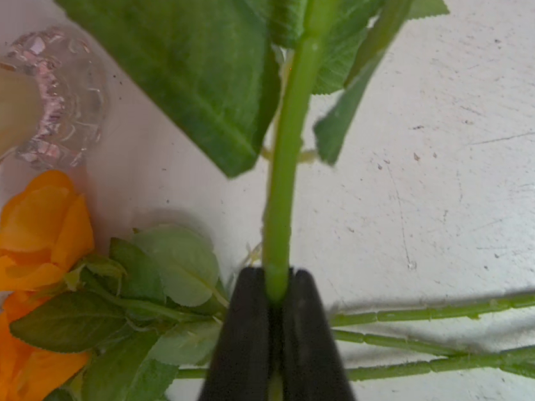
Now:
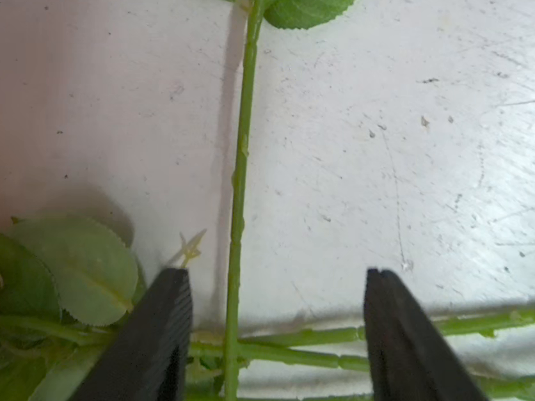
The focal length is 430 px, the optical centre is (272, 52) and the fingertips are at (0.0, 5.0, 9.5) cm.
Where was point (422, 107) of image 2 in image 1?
[414, 146]
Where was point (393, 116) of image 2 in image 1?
[394, 153]
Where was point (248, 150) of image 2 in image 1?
[294, 179]
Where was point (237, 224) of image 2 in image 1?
[287, 234]
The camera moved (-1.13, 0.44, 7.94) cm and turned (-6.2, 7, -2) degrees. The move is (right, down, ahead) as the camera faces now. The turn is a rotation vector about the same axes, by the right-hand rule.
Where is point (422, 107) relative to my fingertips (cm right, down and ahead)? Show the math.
In image 1: (414, 146)
Lens distortion: small
Without the rotation = (414, 146) rotated by (6.2, -7, 2) degrees = (353, 100)
Disparity in x = 353 - 422 = -69 px
Pixels from centre = 353 - 272 = 81 px
Depth = (focal length × move right - pixels from centre × move ahead) / disparity = (430 × (-1.13) - 81 × 7.94) / (-69) = (-485.9 - 643.14) / (-69) = -1129.04 / (-69) = 16.4 cm
Right of the camera = (x - centre x) × depth / focal length = (422 - 272) × 16.4 / 430 = 5.7 cm
Down from the camera = (y - centre y) × depth / focal length = (107 - 52) × 16.4 / 430 = 2.1 cm
From the fingertips = (right, down, depth) - fingertips = (5.7, 2.1, 16.4) - (0.0, 5.0, 9.5) = (5.7, -2.9, 6.9) cm
Between the fingers? no
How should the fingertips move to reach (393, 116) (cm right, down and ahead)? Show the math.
In image 1: (394, 153)
Lens distortion: small
Without the rotation = (394, 153) rotated by (6.2, -7, 2) degrees = (334, 106)
Disparity in x = 334 - 393 = -59 px
Pixels from centre = 334 - 272 = 62 px
Depth = (focal length × move right - pixels from centre × move ahead) / disparity = (430 × (-1.13) - 62 × 7.94) / (-59) = (-485.9 - 492.28) / (-59) = -978.18 / (-59) = 16.6 cm
Right of the camera ≈ 4.7 cm
Down from the camera ≈ 2.3 cm
From the fingertips = (right, down, depth) - fingertips = (4.7, 2.3, 16.6) - (0.0, 5.0, 9.5) = (4.7, -2.7, 7.1) cm
Between the fingers? no
